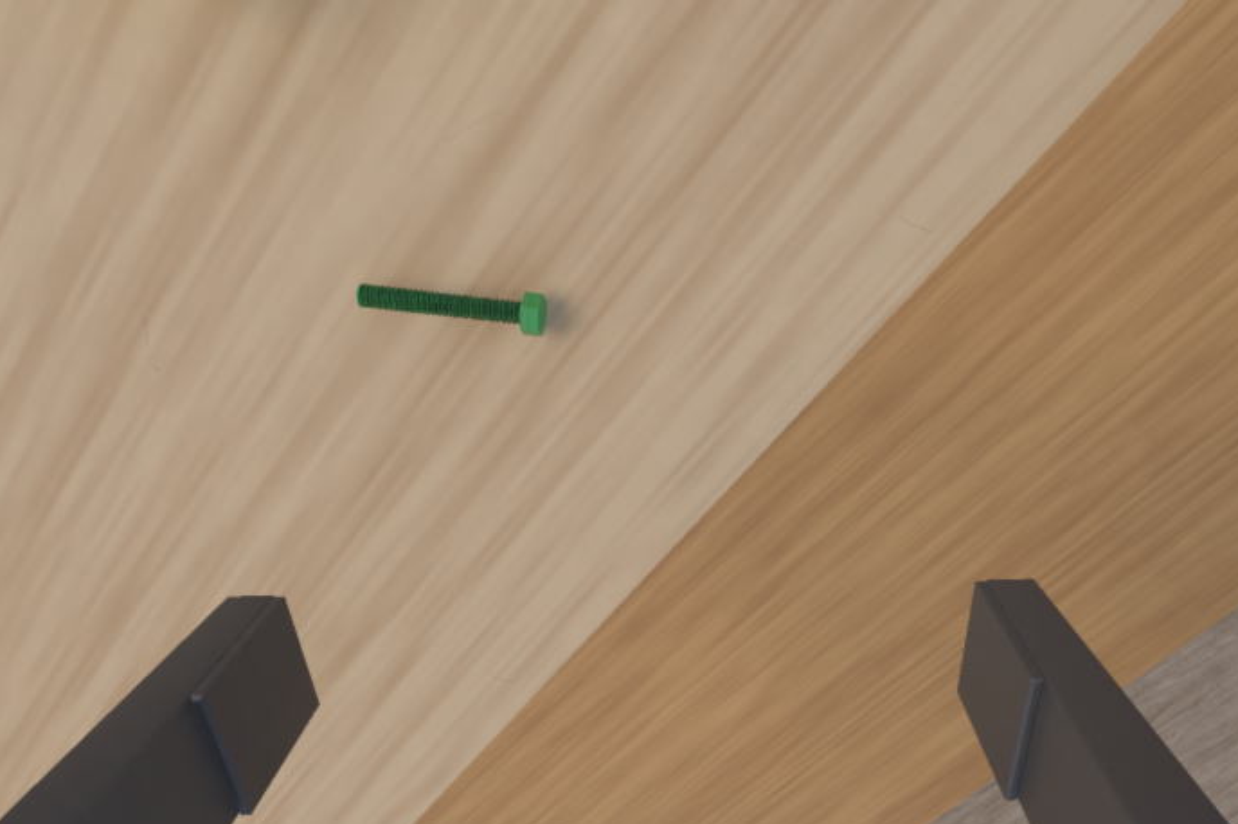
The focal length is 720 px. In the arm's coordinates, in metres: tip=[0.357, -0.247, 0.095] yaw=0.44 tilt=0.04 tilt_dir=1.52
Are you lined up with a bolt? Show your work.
Bolt: at (459, 306)
Spot straight below the gripper: (656, 393)
Error right in the picture: about -0.047 m
Error up in the picture: about 0.025 m
Picture right, in the arm's axes = (cos(yaw), sin(yaw)) = (cos(0.44), sin(0.44)) = (0.905, 0.426)
Picture up, in the arm's axes = (-sin(yaw), cos(yaw)) = (-0.426, 0.905)
Move = error right * picture right + error up * picture up = -0.047 * (0.905, 0.426) + 0.025 * (-0.426, 0.905) = (-0.053, 0.003) m
Goal = tip + move = (0.357, -0.247) + (-0.053, 0.003) = (0.304, -0.244) m
Distance to move = sqrt((-0.053)^2 + 0.003^2) = 0.053 m
Lined up (within 0.02 m)? 0.053 >= 0.02, so no
